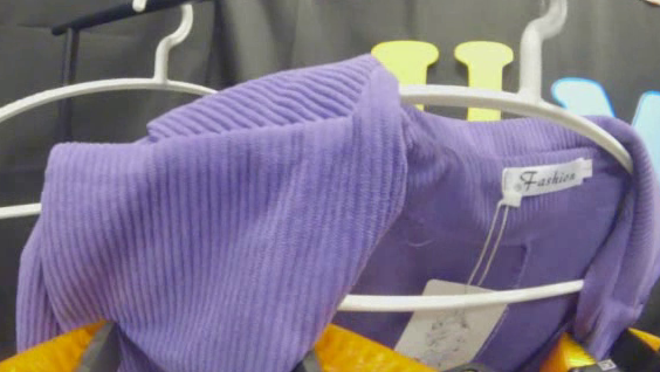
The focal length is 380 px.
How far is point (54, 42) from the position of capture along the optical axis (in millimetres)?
637

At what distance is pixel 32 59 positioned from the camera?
0.603 metres

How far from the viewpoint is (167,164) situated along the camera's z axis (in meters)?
0.095

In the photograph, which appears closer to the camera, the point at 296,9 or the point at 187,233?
the point at 187,233

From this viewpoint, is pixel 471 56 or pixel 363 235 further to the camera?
pixel 471 56

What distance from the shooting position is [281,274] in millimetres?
98

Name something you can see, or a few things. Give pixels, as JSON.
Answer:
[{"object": "white neck label", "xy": [544, 177]}, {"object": "white plastic hanger", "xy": [522, 108]}, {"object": "pale paper tag", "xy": [446, 326]}]

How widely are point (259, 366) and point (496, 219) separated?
4.90 inches

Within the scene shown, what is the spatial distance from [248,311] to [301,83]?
0.078m

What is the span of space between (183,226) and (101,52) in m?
0.897

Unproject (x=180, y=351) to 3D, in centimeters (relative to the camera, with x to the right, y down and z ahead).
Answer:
(-4.1, 6.1, 10.1)

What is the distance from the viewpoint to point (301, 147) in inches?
3.90

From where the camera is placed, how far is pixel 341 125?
0.324 ft

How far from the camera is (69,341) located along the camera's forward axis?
88 millimetres

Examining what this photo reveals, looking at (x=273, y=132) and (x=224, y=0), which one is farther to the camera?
(x=224, y=0)

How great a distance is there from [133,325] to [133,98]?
0.887m

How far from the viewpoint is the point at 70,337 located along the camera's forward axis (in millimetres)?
90

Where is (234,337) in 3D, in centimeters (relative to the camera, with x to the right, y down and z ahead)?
(-2.3, 5.0, 9.8)
